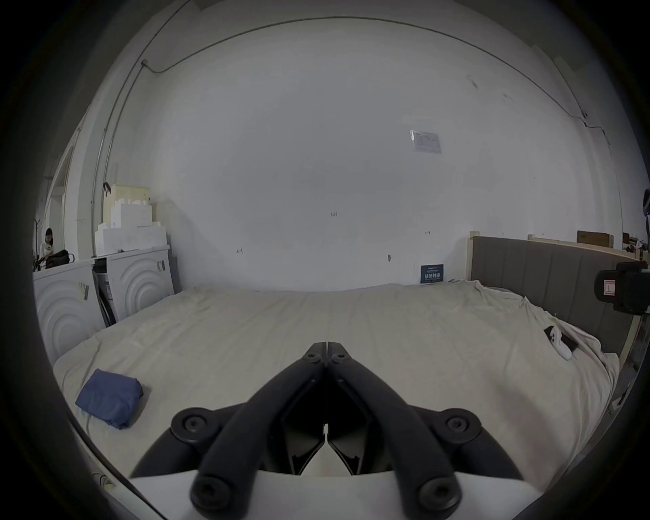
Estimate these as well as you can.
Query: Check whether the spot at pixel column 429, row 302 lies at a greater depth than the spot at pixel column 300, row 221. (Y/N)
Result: N.
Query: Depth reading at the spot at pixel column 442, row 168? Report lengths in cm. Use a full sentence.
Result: The camera depth at the spot at pixel column 442, row 168 is 105.5 centimeters.
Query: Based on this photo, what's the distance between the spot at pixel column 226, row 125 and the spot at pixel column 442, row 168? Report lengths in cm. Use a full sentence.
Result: Taking depth into account, the spot at pixel column 226, row 125 and the spot at pixel column 442, row 168 are 159.6 centimeters apart.
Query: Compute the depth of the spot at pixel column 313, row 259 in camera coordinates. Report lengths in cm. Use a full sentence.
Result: The z-distance from the camera to the spot at pixel column 313, row 259 is 119.8 centimeters.
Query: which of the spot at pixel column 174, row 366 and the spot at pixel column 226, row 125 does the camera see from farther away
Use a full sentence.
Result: Between the spot at pixel column 226, row 125 and the spot at pixel column 174, row 366, the one that lies farther from the camera is the spot at pixel column 226, row 125.
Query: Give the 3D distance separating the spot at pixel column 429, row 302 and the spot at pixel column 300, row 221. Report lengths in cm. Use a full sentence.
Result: Going straight from the spot at pixel column 429, row 302 to the spot at pixel column 300, row 221 covers 86.2 centimeters.
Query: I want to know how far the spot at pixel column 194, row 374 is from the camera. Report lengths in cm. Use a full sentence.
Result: Judging by eye, the spot at pixel column 194, row 374 is 37.3 centimeters from the camera.
